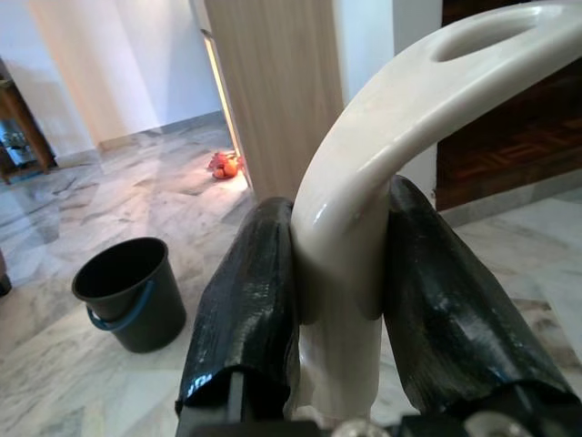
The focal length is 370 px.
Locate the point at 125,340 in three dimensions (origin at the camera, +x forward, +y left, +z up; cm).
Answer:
(108.0, 48.3, -37.0)

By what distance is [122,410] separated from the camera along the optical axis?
97.9 cm

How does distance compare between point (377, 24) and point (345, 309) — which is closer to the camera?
point (345, 309)

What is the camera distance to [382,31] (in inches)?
40.54

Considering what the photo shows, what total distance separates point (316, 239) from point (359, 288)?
14 millimetres

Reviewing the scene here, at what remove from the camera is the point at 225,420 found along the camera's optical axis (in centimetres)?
8.3

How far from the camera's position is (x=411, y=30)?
96.8cm

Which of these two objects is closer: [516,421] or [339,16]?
[516,421]

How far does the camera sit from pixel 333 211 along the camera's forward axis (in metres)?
0.064

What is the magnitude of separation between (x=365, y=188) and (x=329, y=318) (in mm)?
32

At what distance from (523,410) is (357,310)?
0.123 feet

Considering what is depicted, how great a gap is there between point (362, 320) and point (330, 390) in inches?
1.05

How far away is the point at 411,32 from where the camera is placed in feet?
3.181

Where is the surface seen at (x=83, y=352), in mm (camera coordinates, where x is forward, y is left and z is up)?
(1173, 661, -443)

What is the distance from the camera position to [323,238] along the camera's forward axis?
0.067 meters

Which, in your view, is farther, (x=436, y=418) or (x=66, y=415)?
(x=66, y=415)

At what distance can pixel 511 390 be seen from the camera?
0.076 m
